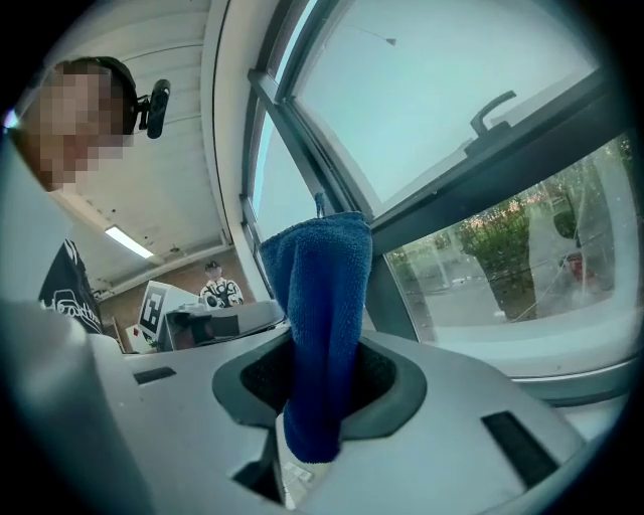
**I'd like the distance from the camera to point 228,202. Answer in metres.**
2.150m

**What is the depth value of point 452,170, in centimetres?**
22.5cm

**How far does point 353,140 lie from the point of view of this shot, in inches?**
17.7in

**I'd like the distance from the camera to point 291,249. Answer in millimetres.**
86mm

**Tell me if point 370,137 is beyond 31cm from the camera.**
yes

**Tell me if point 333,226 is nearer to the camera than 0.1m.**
yes

